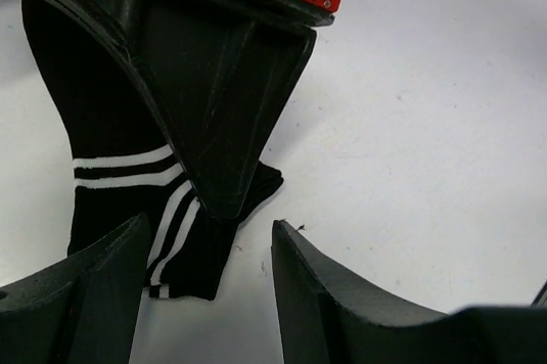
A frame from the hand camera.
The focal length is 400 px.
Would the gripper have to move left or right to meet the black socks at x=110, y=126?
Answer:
left
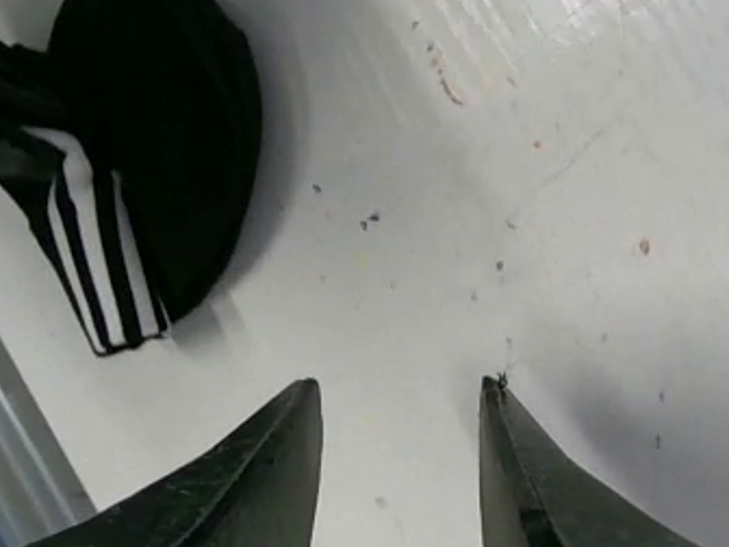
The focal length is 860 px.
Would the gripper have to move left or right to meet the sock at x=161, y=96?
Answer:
left
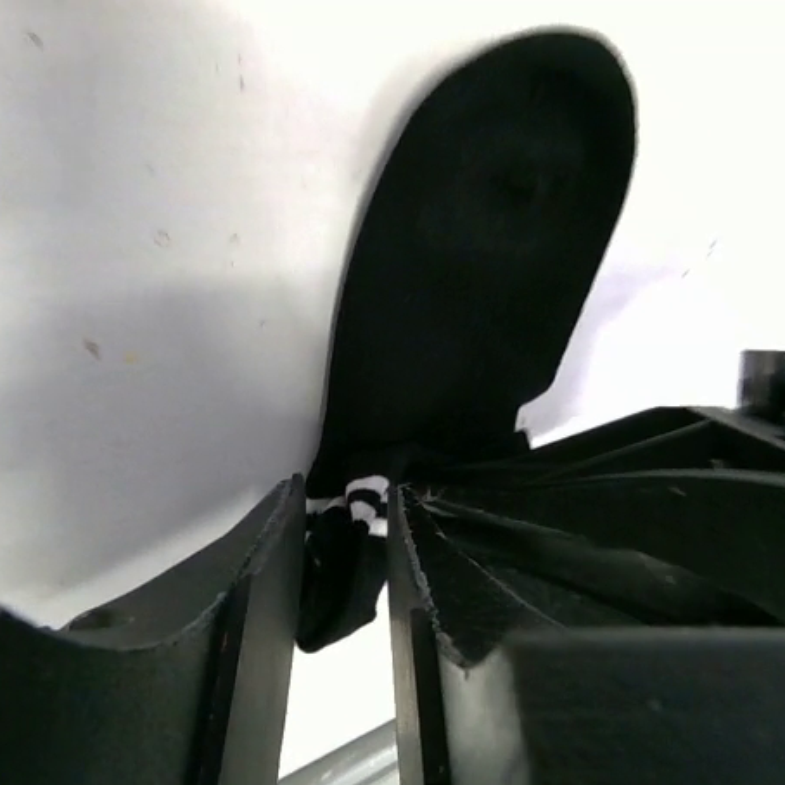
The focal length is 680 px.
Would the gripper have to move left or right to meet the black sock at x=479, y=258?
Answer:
right
